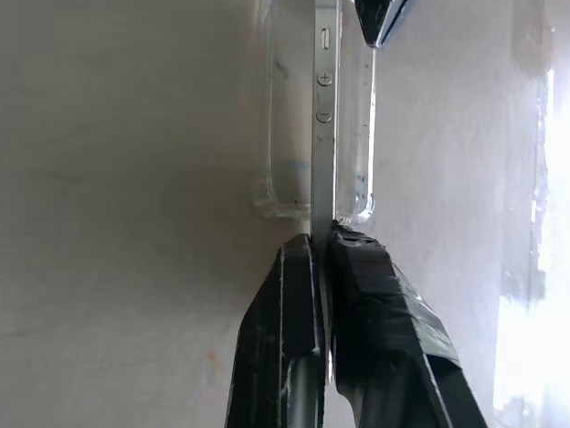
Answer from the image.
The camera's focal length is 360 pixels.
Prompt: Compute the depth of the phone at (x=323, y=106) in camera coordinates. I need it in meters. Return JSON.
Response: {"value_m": 0.087}

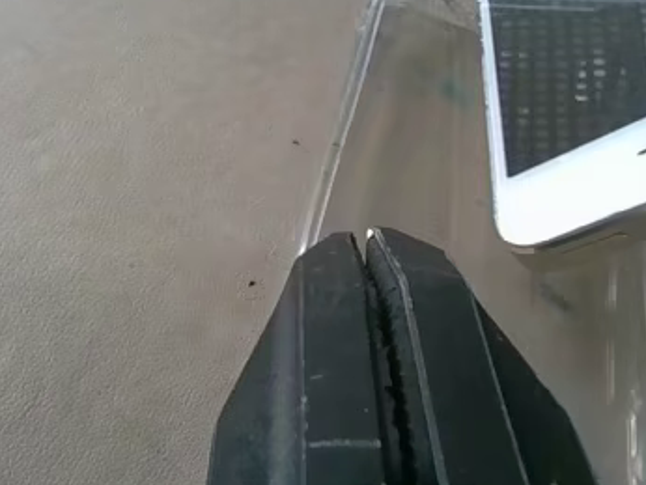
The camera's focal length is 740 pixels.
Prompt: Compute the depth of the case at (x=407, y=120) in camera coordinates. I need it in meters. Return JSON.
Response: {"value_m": 0.141}

